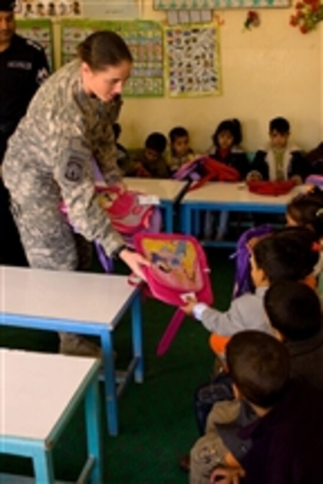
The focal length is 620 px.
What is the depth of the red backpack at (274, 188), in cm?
395.5
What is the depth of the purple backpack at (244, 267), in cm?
242.4
